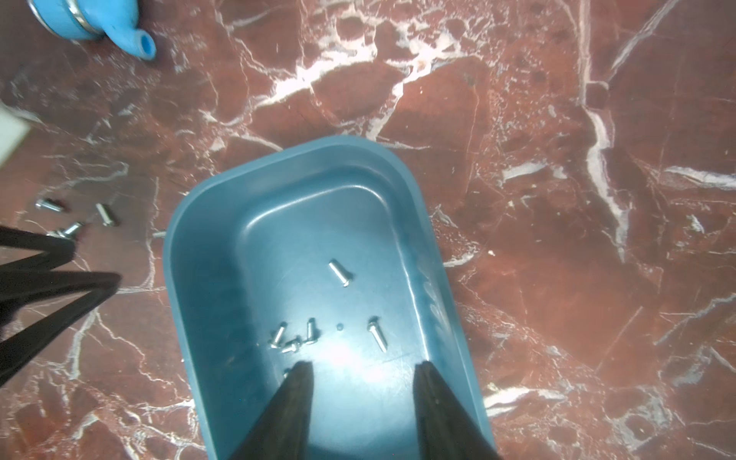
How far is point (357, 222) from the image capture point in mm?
216

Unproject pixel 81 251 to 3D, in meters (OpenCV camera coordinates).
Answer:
(-0.259, 0.022, 0.239)

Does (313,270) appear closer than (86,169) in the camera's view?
Yes

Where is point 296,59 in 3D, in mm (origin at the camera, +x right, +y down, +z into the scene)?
(-57, -136, 226)

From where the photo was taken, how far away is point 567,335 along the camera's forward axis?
0.676 feet

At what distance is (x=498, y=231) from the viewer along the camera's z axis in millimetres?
211

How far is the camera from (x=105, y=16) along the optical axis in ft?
0.704

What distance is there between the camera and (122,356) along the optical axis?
0.234 metres

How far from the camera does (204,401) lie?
0.159m

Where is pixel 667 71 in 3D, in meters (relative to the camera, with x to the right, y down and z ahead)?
(0.240, -0.114, 0.202)

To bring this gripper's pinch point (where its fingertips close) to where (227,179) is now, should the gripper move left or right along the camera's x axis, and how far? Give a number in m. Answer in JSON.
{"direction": "left", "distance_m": 0.083}

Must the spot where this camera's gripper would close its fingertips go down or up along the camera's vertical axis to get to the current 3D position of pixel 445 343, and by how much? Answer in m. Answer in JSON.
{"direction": "down", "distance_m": 0.022}

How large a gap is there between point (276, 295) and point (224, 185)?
98 mm

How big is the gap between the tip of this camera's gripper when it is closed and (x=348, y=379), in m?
0.138

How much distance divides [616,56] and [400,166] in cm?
21.0

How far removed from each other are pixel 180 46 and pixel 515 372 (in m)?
0.391

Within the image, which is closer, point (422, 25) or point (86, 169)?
point (422, 25)

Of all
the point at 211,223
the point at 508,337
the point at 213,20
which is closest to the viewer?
the point at 211,223

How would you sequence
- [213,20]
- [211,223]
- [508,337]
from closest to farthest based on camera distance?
[211,223]
[508,337]
[213,20]

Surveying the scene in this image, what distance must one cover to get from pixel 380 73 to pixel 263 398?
0.881 ft

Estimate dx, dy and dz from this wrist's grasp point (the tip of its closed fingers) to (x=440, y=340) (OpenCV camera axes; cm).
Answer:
(5.7, 2.8, 9.6)

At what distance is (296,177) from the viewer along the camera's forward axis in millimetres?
193

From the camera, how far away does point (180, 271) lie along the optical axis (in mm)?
166

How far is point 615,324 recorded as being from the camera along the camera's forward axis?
0.668 ft

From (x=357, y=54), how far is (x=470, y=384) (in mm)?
242

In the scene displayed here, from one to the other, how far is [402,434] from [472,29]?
0.317 meters
